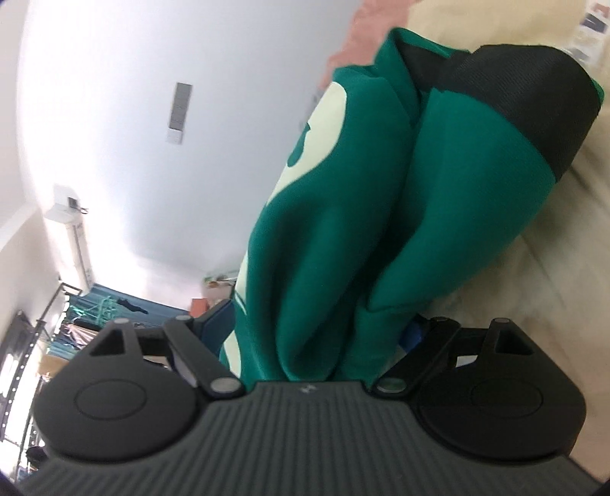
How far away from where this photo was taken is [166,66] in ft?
3.76

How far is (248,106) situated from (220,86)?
18.9 centimetres

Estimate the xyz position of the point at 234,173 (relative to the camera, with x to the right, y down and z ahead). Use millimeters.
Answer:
(-435, -370, 1562)

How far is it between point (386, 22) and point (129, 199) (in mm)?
1825

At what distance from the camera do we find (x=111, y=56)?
1.03 m

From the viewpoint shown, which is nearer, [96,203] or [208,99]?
[208,99]

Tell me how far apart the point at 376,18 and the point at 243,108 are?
119.3cm

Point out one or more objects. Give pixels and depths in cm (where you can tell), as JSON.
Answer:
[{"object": "beige fabric", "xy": [533, 267], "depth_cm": 10.8}, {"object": "black ribbed band", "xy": [533, 95]}]

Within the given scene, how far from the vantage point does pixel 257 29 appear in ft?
3.60

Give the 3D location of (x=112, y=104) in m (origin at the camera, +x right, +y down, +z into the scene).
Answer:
(-1.142, -0.764, 1.201)

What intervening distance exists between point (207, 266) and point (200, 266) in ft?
0.20

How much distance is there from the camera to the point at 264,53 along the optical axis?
46.58 inches

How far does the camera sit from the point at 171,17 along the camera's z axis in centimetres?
97.9

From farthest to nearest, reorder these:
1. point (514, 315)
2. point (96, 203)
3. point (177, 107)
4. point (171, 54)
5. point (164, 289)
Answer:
point (164, 289) → point (96, 203) → point (177, 107) → point (171, 54) → point (514, 315)

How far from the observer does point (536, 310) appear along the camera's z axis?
104 millimetres

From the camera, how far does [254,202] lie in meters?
1.68

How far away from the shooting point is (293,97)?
1.34 metres

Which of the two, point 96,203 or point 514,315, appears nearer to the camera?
point 514,315
